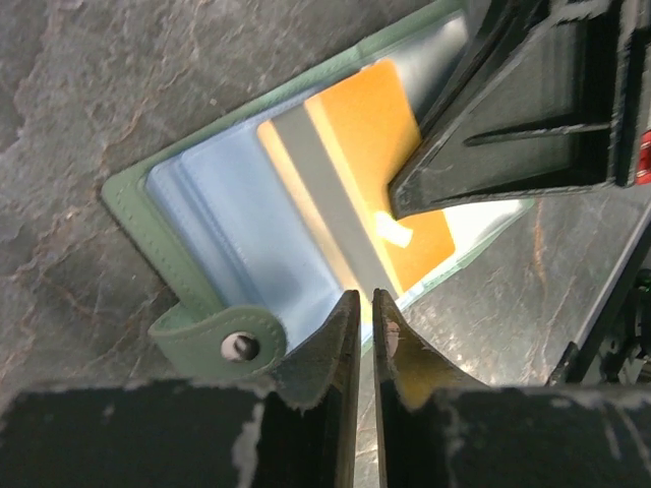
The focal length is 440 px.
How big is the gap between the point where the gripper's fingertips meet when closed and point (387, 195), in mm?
44

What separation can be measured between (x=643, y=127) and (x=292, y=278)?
5.06 inches

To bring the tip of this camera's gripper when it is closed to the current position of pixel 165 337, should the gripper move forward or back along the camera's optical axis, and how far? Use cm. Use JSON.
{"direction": "back", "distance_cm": 1.8}

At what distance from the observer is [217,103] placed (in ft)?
0.48

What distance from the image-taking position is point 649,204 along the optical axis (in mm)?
334

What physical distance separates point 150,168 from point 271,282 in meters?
0.05

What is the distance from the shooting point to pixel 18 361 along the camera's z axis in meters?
0.12

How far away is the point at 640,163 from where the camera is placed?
0.14 metres

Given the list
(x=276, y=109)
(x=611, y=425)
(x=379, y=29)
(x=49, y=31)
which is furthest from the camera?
(x=379, y=29)

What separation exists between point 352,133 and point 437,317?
10.0cm

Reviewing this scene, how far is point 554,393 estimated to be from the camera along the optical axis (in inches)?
1.24

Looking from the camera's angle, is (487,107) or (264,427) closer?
(264,427)

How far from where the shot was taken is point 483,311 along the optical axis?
0.22 metres

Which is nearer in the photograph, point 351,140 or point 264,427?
point 264,427

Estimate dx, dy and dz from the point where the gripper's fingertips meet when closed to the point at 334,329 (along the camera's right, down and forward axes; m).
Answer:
(-0.012, 0.001, -0.044)

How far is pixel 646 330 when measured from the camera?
29.0 cm

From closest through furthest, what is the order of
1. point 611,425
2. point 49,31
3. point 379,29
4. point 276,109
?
1. point 611,425
2. point 49,31
3. point 276,109
4. point 379,29

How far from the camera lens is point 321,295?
0.537ft

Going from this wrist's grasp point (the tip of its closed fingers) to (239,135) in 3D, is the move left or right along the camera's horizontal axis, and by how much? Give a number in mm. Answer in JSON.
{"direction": "left", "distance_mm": 40}

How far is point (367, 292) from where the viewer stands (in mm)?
172

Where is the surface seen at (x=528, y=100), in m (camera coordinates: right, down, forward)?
(0.072, -0.051, 0.149)

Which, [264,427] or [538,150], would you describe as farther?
[538,150]

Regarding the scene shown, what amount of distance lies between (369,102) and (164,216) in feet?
0.26

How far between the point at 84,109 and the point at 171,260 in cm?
4.8

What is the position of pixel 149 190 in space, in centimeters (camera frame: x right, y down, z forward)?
(-5.1, -1.5, 13.3)

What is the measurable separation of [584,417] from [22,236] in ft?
0.44

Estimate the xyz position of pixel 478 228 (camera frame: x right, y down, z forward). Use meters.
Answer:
(0.074, -0.008, 0.205)
